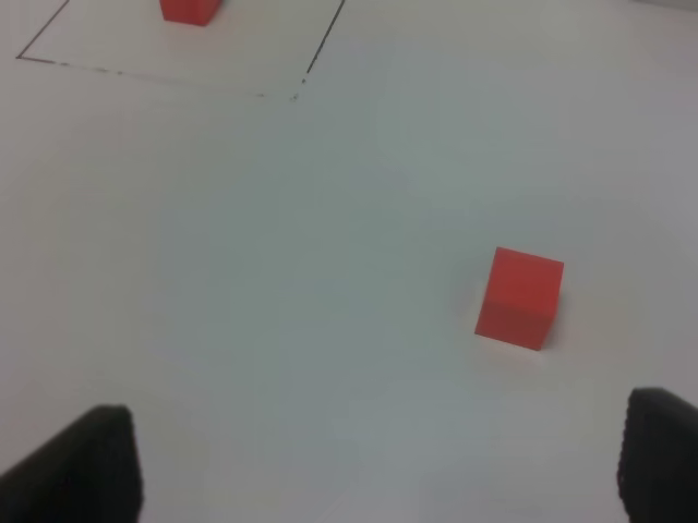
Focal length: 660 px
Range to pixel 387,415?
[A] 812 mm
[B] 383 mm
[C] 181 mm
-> [B]
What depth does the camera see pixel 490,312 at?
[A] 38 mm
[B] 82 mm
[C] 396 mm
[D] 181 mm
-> [C]
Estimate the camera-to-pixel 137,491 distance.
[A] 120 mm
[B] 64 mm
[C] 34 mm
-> [A]
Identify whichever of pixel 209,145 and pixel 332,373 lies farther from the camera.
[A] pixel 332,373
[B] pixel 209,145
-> [B]
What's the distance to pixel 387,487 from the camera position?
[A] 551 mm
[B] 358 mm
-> [B]
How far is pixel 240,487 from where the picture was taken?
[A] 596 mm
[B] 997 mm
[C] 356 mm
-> [C]
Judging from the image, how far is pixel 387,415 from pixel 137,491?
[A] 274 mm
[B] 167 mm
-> [A]
